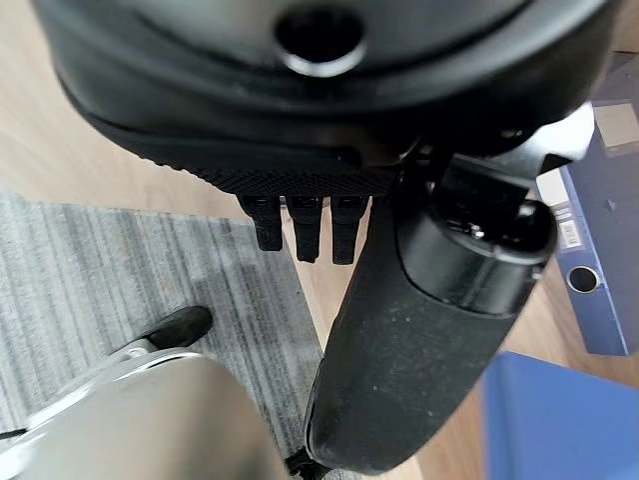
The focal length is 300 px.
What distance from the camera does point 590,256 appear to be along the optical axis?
0.279 metres

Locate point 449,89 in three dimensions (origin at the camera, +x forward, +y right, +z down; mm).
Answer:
(44, 17, -23)

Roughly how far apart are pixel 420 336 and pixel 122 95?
6.8cm

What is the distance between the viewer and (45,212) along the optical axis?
0.534m

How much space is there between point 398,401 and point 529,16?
0.248 ft

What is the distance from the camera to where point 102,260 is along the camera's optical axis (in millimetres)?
552

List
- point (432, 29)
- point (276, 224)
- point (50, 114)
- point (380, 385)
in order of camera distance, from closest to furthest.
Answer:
point (432, 29)
point (380, 385)
point (276, 224)
point (50, 114)

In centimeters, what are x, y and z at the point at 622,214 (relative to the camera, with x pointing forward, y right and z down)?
(30.8, 29.3, -3.7)

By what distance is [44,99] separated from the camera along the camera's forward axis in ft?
0.807

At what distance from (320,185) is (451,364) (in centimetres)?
5.5

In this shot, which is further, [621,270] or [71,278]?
[71,278]

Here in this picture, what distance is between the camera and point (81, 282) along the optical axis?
537 mm

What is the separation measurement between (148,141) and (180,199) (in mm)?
495

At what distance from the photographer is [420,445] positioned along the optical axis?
0.258 ft

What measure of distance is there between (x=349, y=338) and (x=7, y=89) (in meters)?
0.336

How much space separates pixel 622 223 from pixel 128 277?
2.366ft

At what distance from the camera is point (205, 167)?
64 mm

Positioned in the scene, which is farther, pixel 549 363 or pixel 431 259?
pixel 549 363

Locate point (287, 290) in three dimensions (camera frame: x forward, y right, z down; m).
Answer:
(0.662, -0.103, 0.085)

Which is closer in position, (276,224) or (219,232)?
(276,224)

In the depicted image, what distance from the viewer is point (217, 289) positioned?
0.611 m

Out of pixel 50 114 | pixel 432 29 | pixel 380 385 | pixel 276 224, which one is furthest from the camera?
pixel 50 114

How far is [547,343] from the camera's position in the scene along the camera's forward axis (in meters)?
0.291
